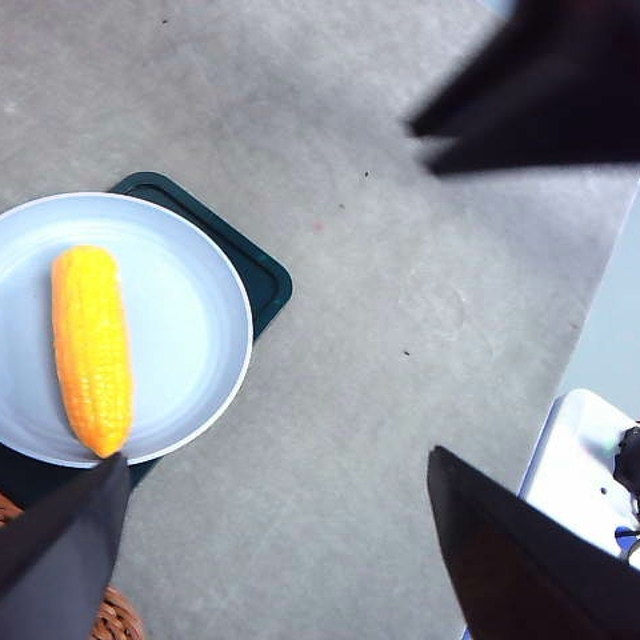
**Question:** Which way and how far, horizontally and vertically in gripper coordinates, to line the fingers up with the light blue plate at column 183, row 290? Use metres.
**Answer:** 0.076 metres left, 0.069 metres down

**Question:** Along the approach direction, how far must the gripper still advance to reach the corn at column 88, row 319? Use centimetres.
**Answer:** 26.5 centimetres

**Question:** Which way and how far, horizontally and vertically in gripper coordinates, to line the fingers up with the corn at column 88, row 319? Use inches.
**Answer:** 5.0 inches left, 2.6 inches down

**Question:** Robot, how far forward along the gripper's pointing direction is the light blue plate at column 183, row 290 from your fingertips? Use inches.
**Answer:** 13.3 inches

